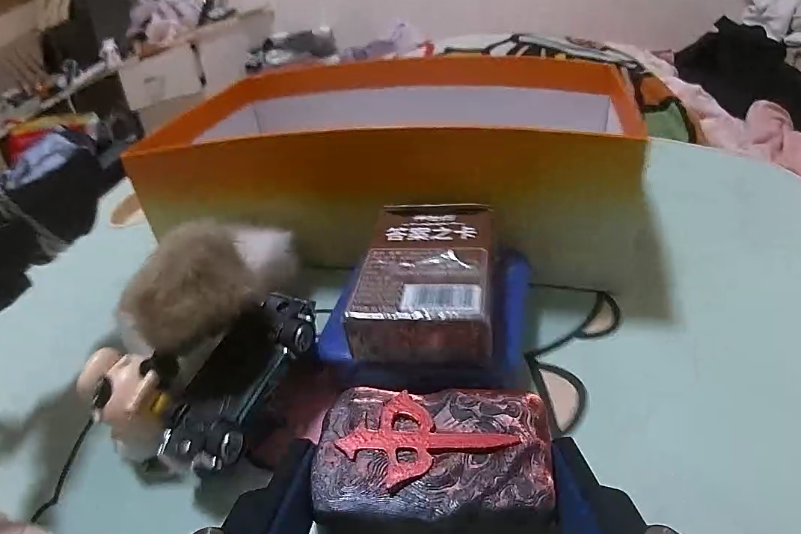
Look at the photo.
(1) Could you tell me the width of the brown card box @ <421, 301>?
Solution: Approximately 0.039 m.
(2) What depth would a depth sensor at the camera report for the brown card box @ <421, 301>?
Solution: Approximately 0.126 m.
